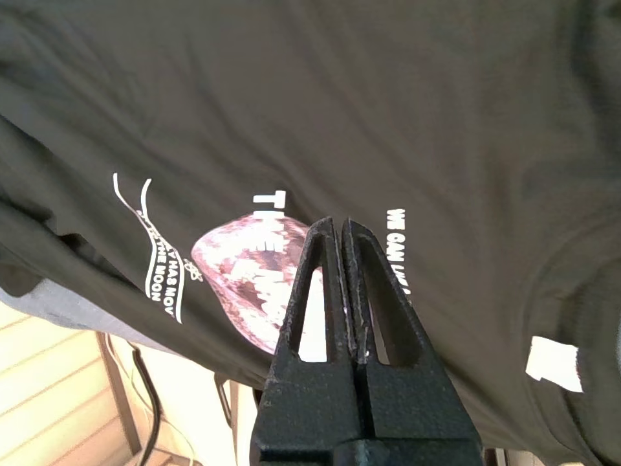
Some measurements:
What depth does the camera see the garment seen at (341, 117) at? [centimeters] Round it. 24
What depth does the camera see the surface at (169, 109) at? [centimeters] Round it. 29
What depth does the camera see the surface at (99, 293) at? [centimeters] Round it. 38
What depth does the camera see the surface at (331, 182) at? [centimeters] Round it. 25
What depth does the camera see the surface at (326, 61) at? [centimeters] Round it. 23
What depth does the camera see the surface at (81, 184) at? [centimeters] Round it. 34
